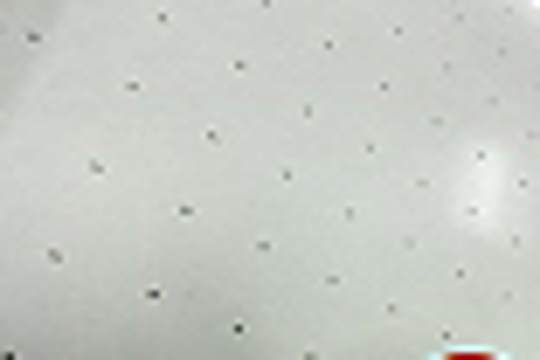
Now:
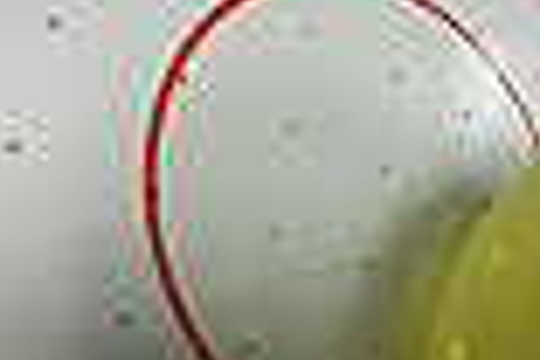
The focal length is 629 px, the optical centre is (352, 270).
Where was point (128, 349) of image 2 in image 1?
out of view
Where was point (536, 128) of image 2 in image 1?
out of view
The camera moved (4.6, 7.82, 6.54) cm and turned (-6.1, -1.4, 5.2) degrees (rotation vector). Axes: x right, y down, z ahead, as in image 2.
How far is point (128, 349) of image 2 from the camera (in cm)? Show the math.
In image 1: out of view, so can't triangulate
Depth ≈ 11.7 cm
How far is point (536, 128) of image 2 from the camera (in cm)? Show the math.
In image 1: out of view, so can't triangulate
Depth ≈ 19.0 cm
